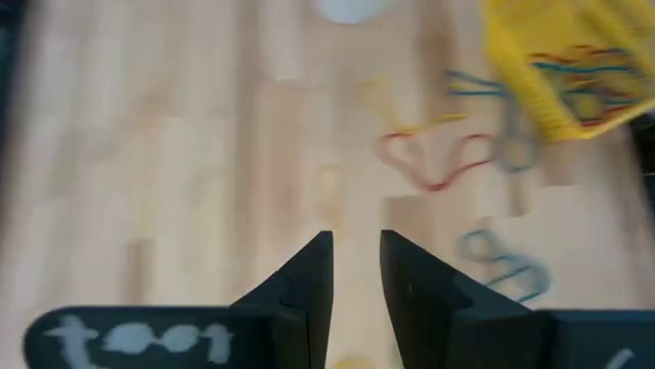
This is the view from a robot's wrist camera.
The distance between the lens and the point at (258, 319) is 3.5 centimeters.
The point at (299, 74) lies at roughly 38.3 centimeters from the camera.
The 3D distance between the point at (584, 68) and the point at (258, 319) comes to 40.3 centimeters.
